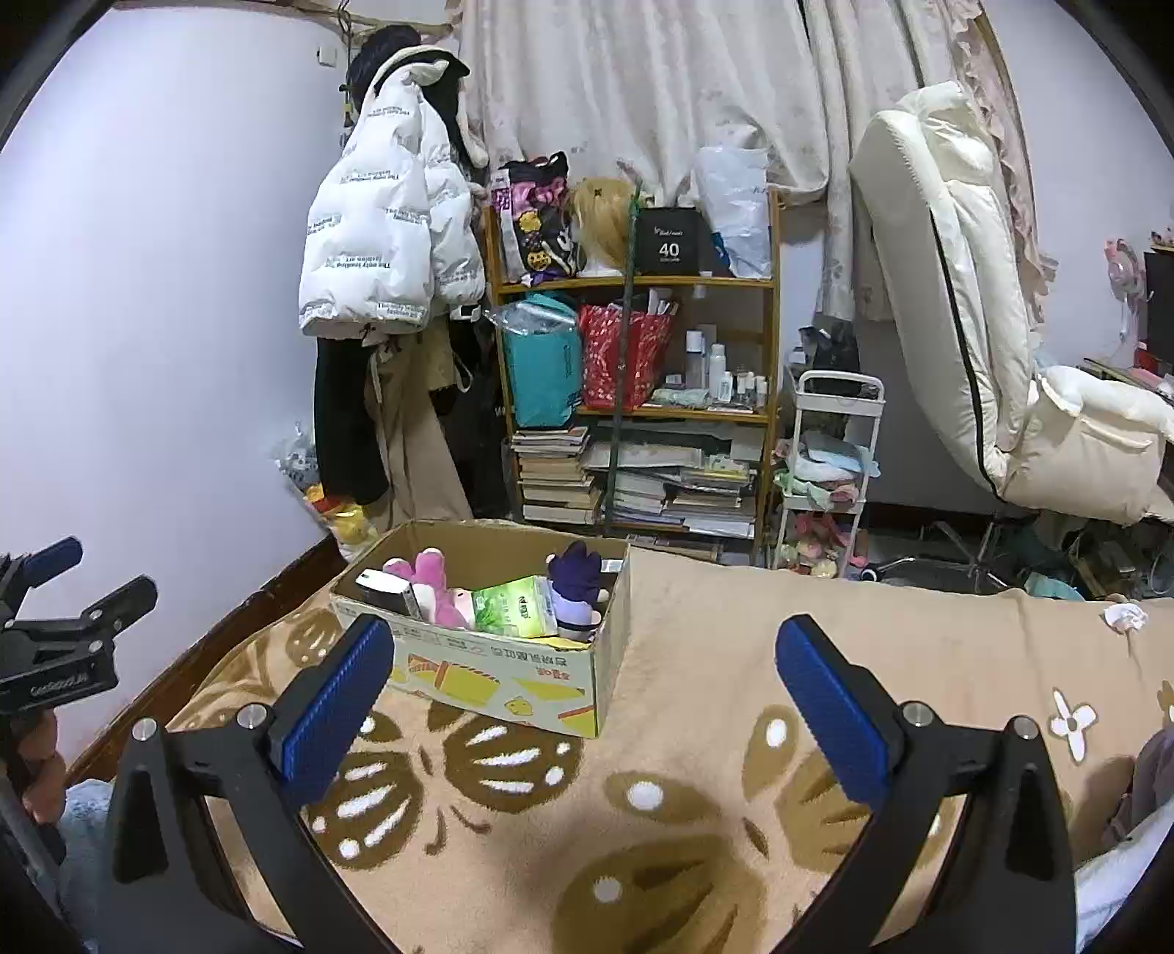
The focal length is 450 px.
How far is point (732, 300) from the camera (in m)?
1.136
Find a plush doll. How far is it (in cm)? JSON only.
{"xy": [572, 574], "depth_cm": 39.4}
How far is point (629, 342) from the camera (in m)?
1.007
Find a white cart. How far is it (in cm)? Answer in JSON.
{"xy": [805, 398], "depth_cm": 81.1}
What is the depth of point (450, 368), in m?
1.150
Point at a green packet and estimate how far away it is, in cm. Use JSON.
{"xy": [519, 607], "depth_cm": 37.3}
